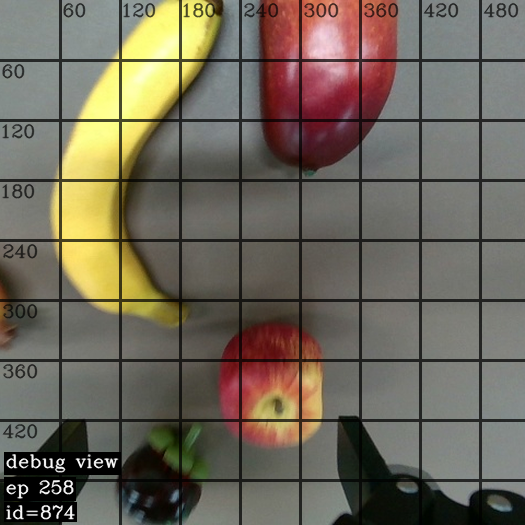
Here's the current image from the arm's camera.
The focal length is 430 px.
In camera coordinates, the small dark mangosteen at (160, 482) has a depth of 29.2 centimetres.
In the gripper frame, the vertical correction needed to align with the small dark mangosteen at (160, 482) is 9.8 centimetres down.
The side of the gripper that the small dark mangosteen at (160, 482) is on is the left.
